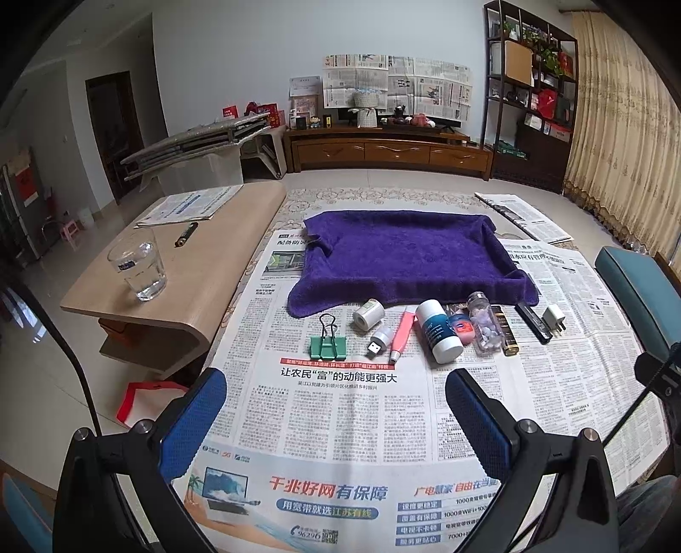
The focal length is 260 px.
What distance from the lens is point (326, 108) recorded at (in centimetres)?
184.6

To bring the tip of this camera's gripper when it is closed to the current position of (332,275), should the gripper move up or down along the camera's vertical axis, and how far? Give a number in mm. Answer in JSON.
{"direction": "up", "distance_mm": 65}

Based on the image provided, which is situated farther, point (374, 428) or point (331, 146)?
point (331, 146)

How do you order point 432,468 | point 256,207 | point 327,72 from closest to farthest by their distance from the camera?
point 432,468
point 256,207
point 327,72

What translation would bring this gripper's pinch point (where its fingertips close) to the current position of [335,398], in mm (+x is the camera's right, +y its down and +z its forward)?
(-1, 75, 137)

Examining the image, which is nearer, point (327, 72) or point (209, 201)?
point (209, 201)

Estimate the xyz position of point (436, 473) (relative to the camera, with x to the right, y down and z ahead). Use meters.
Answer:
(0.097, 0.172, 0.197)

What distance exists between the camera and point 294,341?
1.064 ft

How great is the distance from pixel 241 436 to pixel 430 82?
2.489m

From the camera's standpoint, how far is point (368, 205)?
597 mm

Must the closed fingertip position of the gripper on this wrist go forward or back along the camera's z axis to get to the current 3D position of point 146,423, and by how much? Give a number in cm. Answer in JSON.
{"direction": "back", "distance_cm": 6.9}

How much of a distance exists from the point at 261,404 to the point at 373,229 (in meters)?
0.376

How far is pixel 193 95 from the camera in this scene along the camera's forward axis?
1.821 meters

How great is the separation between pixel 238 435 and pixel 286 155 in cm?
224.3

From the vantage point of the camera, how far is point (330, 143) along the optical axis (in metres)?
1.913

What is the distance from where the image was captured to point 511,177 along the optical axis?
1.948m

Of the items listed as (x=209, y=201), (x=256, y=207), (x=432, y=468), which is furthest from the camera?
(x=209, y=201)

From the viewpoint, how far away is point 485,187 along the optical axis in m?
1.822

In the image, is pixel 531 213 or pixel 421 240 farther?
pixel 531 213

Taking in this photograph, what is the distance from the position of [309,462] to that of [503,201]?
798 mm

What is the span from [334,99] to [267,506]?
241.7cm

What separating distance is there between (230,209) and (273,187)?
5.48 inches

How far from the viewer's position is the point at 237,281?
0.408m

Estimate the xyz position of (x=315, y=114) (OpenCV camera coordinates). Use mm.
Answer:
(-191, -1667, 1981)

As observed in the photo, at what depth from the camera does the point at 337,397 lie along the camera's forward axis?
0.879ft

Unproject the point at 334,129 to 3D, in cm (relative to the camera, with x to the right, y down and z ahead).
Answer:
(-1.7, -136.4, 182.7)

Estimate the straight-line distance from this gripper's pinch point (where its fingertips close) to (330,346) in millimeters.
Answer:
184
